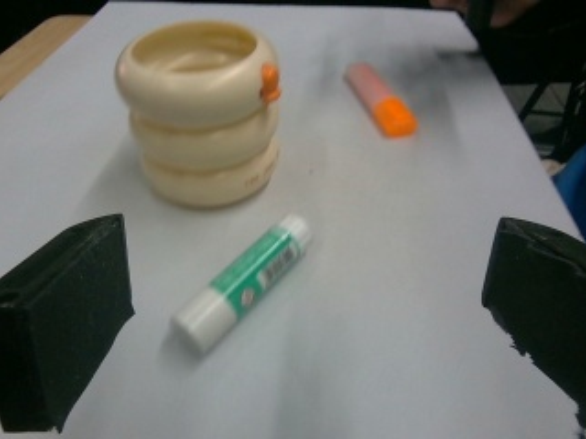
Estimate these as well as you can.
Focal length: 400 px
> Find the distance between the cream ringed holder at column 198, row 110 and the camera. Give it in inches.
It's 8.8 inches away.
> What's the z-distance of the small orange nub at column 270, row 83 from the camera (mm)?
Around 235 millimetres.
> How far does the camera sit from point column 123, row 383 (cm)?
19.6 centimetres.
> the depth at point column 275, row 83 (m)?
Somewhere near 0.239 metres.
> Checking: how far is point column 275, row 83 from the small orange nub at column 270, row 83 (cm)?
Straight line: 0.5 centimetres.
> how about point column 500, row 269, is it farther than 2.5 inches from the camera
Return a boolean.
true
